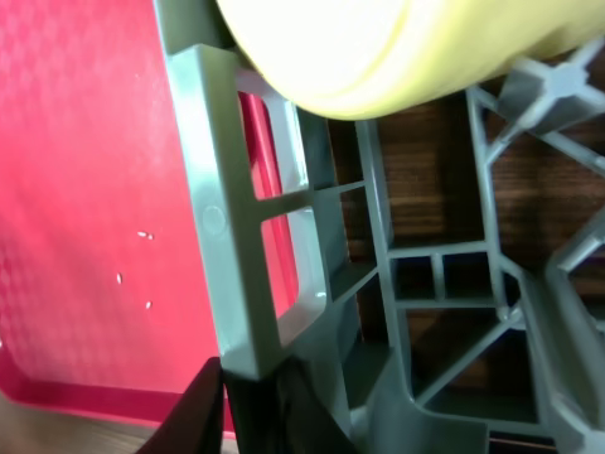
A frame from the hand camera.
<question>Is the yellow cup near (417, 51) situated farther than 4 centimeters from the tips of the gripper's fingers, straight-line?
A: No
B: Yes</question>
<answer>B</answer>
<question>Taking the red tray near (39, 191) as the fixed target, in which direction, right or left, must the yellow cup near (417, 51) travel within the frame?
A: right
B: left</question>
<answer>B</answer>
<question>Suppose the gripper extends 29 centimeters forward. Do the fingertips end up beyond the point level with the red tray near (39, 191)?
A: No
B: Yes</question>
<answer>B</answer>
